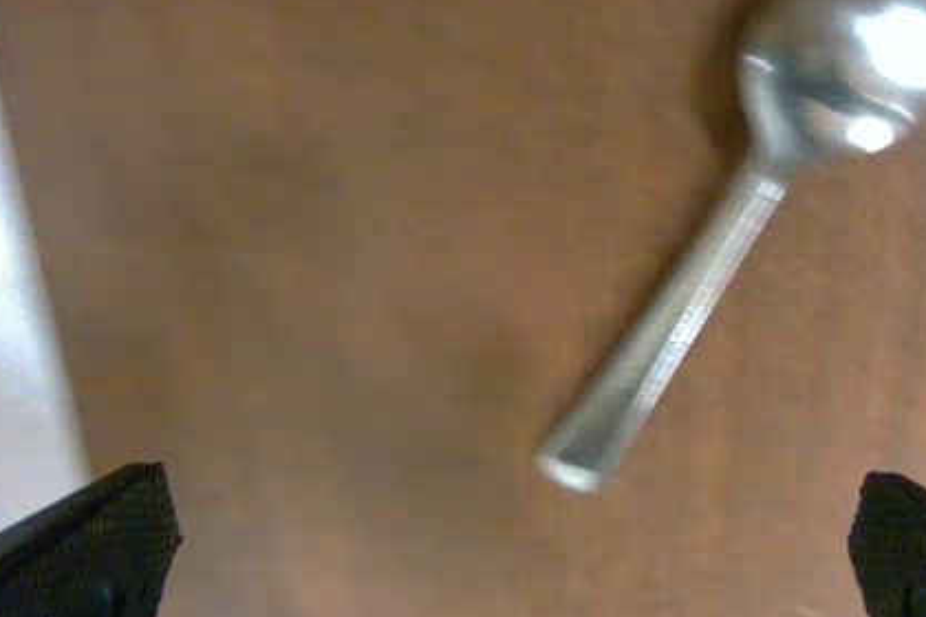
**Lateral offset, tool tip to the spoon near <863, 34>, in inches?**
right by 3.2 in

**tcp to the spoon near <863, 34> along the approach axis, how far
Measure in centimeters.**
about 9.7 cm

